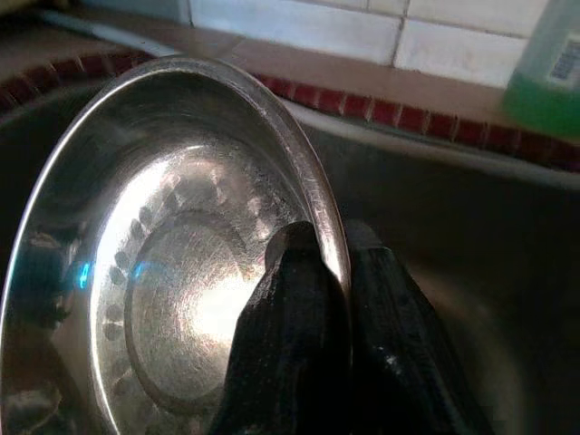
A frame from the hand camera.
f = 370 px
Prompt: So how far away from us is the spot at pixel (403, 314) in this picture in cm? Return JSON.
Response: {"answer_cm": 6.2}

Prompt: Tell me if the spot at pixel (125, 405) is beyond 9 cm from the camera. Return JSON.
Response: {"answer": true}

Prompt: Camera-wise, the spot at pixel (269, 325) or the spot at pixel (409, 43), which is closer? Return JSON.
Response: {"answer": "spot at pixel (269, 325)"}

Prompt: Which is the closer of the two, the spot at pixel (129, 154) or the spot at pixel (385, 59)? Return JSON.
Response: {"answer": "spot at pixel (129, 154)"}

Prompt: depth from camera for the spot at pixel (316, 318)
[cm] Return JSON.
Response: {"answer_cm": 6.0}

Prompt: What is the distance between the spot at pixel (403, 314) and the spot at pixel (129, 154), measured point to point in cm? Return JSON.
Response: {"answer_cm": 13.9}

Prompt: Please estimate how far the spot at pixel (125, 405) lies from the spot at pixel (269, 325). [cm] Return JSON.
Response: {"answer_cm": 13.0}

